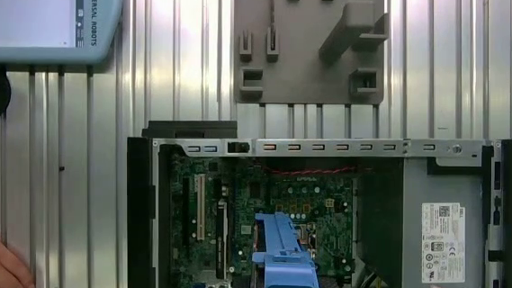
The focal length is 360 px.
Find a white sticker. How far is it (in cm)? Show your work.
Location: (444, 219)
Edge pixels: (443, 203), (443, 283)
Span in the image = 283 - 203 = 80 px
True span ≈ 7.7 cm
Depth = focal length × true span / span in the image = 360 × 7.7 / 80 = 34.6 cm
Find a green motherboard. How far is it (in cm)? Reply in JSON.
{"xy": [202, 264], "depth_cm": 48.0}
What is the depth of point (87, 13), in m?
0.455
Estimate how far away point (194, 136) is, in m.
0.348
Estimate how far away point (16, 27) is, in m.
0.462
